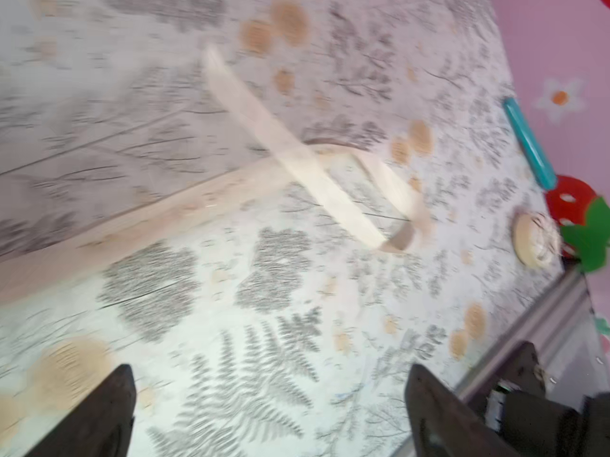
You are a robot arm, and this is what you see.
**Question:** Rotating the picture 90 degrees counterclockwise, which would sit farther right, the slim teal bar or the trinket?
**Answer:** the trinket

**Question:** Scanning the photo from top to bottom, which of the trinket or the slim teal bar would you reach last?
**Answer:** the trinket

